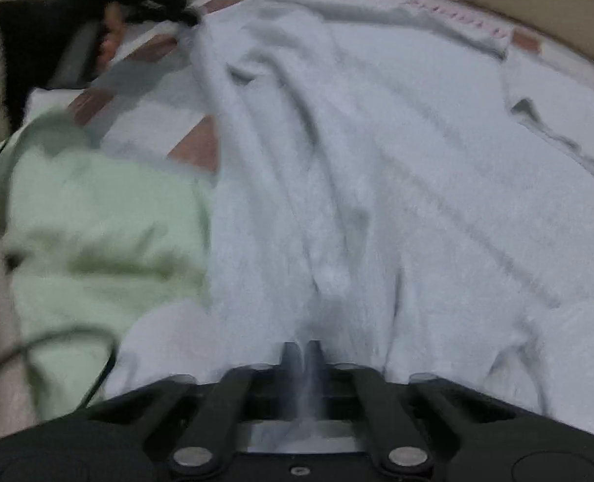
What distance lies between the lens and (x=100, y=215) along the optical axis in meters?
0.197

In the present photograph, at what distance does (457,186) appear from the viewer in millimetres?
219

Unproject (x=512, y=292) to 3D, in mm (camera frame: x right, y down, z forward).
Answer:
(124, 27, 180)

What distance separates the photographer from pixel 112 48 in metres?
0.250

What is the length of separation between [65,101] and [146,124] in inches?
6.70

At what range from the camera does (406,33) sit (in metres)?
0.326

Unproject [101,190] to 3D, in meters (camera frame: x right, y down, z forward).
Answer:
(-0.130, -0.036, 0.214)

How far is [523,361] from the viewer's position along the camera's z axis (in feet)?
0.520

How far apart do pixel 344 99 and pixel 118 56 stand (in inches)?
13.00

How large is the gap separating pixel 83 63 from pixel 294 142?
0.183 meters

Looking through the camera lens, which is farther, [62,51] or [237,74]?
[237,74]

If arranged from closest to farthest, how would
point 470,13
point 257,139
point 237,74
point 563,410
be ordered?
point 563,410
point 257,139
point 237,74
point 470,13

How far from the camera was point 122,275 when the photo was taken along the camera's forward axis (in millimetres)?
195

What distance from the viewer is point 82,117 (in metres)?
0.319

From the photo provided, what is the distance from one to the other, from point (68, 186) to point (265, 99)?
0.161 m

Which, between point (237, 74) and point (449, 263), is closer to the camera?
point (449, 263)

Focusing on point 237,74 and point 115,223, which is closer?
point 115,223

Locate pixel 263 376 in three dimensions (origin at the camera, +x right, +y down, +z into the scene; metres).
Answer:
(-0.009, 0.038, 0.095)

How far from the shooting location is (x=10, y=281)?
0.648ft

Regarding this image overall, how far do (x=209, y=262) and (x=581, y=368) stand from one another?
0.219m

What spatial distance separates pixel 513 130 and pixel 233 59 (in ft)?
0.833

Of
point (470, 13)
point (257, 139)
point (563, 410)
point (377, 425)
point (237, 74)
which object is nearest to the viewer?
point (377, 425)

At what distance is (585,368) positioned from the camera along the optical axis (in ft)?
0.476
